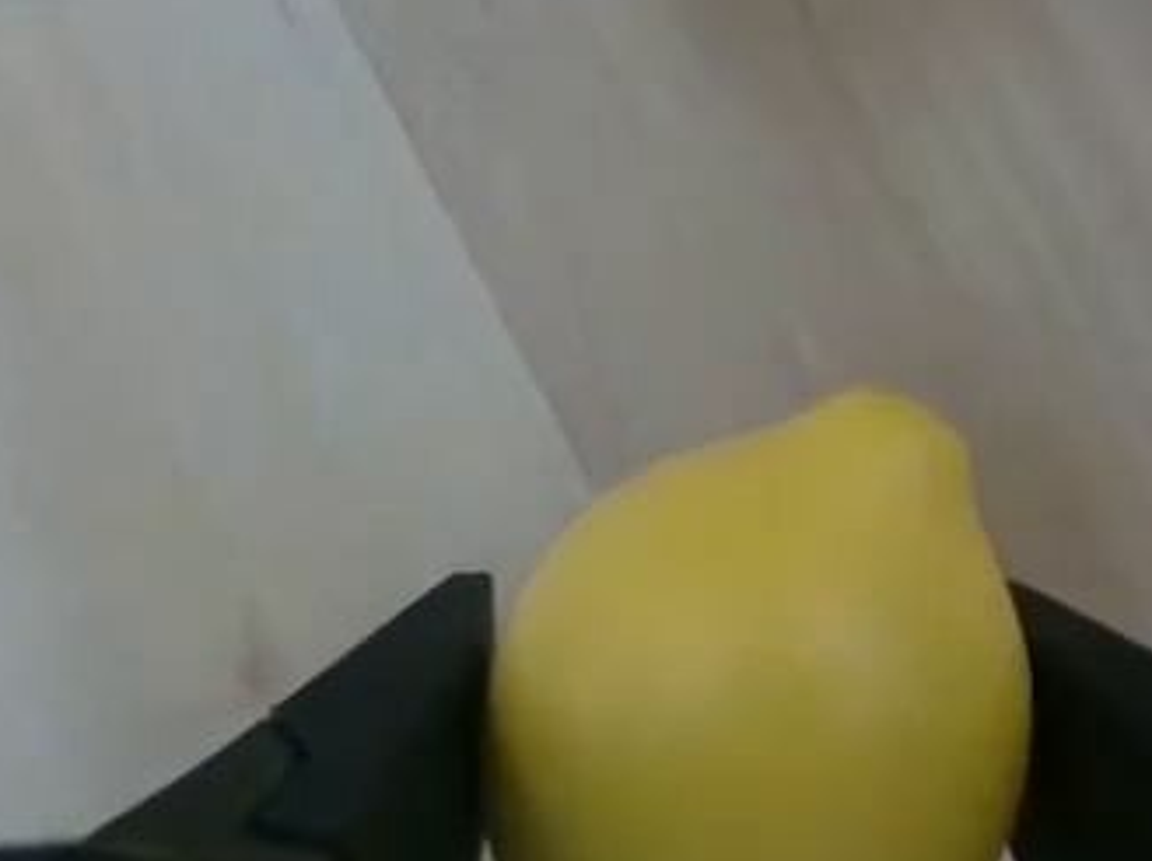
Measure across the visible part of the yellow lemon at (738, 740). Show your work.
Real size ≈ 4.3 cm
Edge pixels: (491, 831), (1020, 637)
Size in pixels = √((1020 − 491)² + (831 − 637)²) = 563 px
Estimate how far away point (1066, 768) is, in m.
0.088
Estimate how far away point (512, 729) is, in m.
0.084
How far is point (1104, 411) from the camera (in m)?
0.117
